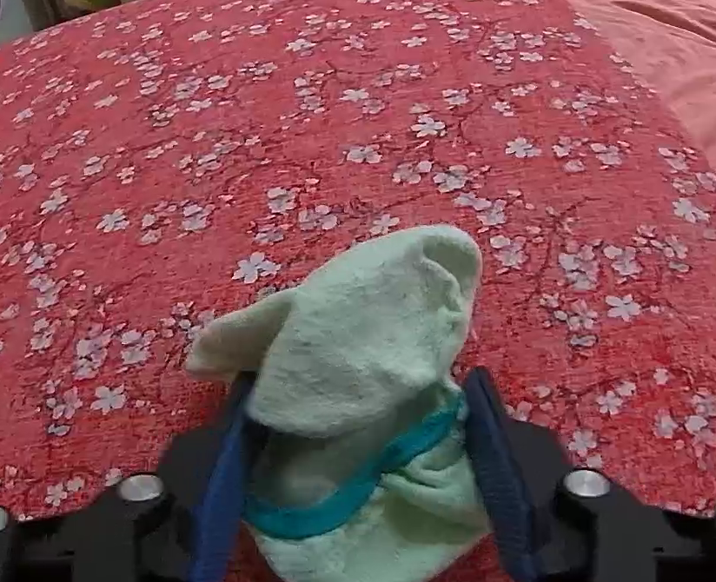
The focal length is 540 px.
Question: Range to the spot at pixel (132, 374)? Answer in centimetres. Reply in plain English.
Answer: The spot at pixel (132, 374) sits about 13.8 cm away.

Question: Compute the depth of the spot at pixel (63, 294) in camera coordinates. Answer in centimetres. Reply in plain English.
Answer: Roughly 15.5 cm from the viewpoint.

Question: Measure the spot at pixel (63, 294) to the spot at pixel (556, 62), straight line. Answer in centimetres. Reply in plain English.
Answer: About 21.6 cm, straight-line.

